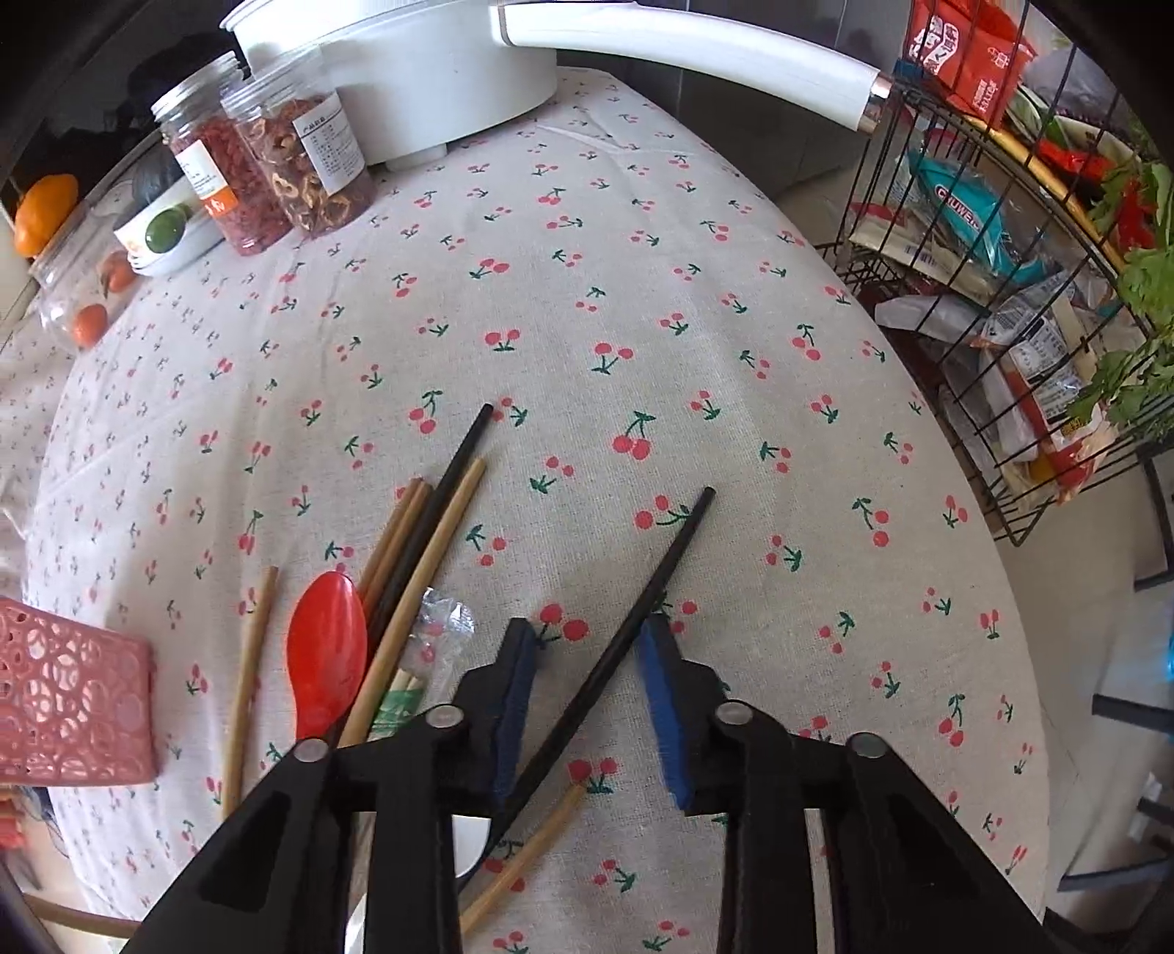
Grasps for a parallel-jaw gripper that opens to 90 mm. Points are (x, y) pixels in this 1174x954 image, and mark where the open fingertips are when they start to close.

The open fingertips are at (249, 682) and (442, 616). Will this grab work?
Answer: Yes

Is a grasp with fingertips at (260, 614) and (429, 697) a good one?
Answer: Yes

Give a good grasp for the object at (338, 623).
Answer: [[278, 646], [404, 666]]

